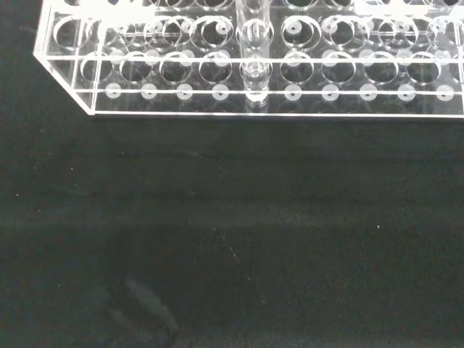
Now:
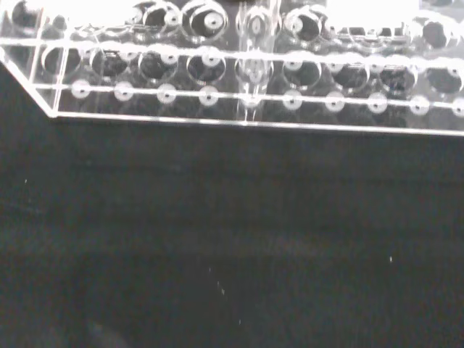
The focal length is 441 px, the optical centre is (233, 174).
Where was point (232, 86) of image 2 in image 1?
[239, 84]
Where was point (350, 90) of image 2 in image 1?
[341, 83]
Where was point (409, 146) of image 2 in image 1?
[397, 129]
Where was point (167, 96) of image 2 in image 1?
[185, 94]
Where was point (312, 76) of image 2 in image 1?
[305, 72]
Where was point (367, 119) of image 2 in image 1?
[359, 107]
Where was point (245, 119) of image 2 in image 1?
[252, 111]
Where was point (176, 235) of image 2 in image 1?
[195, 210]
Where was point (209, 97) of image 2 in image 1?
[220, 94]
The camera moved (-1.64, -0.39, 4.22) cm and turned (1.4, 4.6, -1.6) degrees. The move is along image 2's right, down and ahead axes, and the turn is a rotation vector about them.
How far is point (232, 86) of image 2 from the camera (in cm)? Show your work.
In image 1: (239, 84)
Lens distortion: small
With the camera's turn undone = (239, 84) rotated by (-1.4, -4.6, 1.6) degrees = (206, 95)
Disparity in x = 206 - 232 = -26 px
Pixels from centre = 206 - 233 = -27 px
Depth = (focal length × move right - pixels from centre × move ahead) / disparity = (441 × (-1.64) - (-27) × 4.22) / (-26) = (-723.24 - (-113.94)) / (-26) = -609.3 / (-26) = 23.4 cm
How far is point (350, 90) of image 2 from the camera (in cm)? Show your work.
In image 1: (341, 83)
Lens distortion: small
With the camera's turn undone = (341, 83) rotated by (-1.4, -4.6, 1.6) degrees = (306, 98)
Disparity in x = 306 - 350 = -44 px
Pixels from centre = 306 - 233 = 73 px
Depth = (focal length × move right - pixels from centre × move ahead) / disparity = (441 × (-1.64) - 73 × 4.22) / (-44) = (-723.24 - 308.06) / (-44) = -1031.3 / (-44) = 23.4 cm
